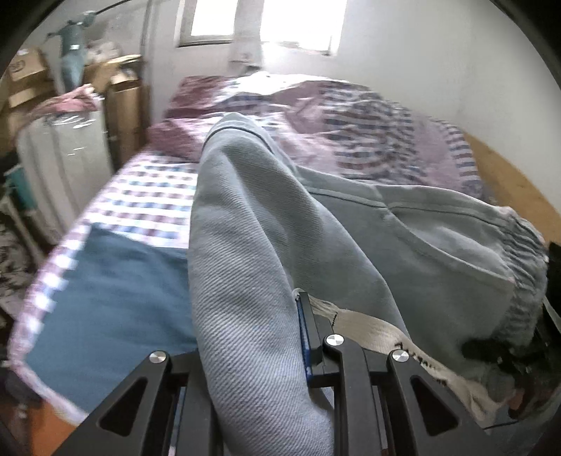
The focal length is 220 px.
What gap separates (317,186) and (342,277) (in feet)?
0.254

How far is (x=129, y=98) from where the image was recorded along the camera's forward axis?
74.5cm

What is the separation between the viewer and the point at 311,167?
0.649 m

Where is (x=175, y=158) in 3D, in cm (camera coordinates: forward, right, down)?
(61.3, -32.8, -27.9)

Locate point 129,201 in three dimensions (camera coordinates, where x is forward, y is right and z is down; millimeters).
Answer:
(433, -359, -103)

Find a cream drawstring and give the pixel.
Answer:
[379, 333]

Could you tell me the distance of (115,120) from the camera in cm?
77.8

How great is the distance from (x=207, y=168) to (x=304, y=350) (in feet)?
0.310

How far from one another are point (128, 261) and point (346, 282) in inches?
10.49

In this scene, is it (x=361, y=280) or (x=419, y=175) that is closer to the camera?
(x=361, y=280)

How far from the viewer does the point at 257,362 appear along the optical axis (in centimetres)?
6.0

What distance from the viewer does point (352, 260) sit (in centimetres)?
14.3

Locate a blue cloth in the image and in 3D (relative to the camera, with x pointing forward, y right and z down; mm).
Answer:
(116, 298), at (208, -199, 69)

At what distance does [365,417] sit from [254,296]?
5.5cm

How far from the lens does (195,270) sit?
0.254 ft

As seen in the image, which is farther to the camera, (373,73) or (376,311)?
(373,73)

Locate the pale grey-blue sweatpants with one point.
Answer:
[252,267]

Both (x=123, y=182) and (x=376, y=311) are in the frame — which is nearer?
(x=376, y=311)

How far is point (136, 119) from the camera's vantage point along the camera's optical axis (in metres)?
0.879

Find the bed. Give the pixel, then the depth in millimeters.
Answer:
(147, 196), 455 millimeters

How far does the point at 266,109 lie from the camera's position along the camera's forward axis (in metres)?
0.720
